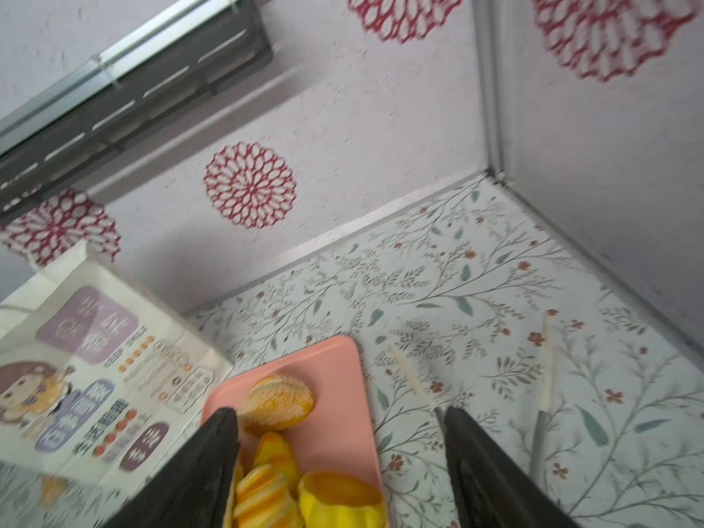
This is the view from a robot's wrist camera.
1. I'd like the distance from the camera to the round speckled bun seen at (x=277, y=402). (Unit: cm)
roughly 37.8 cm
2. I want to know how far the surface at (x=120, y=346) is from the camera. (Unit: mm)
roughly 383 mm
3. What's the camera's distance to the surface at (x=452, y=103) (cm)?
roughly 53.2 cm
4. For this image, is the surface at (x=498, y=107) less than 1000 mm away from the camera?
yes
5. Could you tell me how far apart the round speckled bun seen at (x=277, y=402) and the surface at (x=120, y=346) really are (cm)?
roughly 22.2 cm
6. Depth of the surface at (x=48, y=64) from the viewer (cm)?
roughly 39.0 cm
